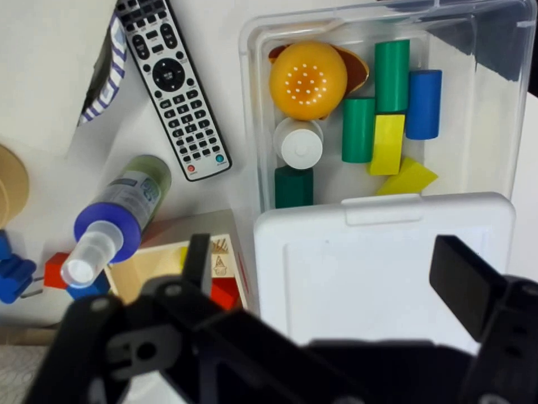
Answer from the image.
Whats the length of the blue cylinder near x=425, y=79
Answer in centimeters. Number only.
6.2
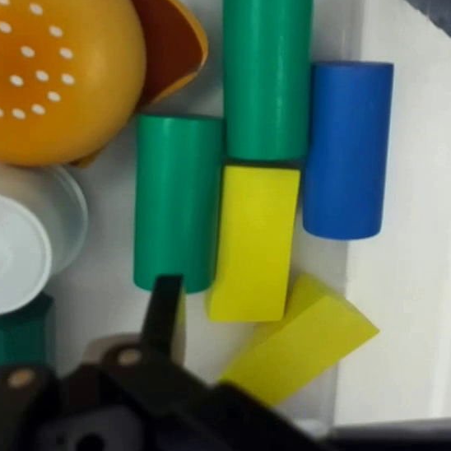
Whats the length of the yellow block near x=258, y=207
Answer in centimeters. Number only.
5.9
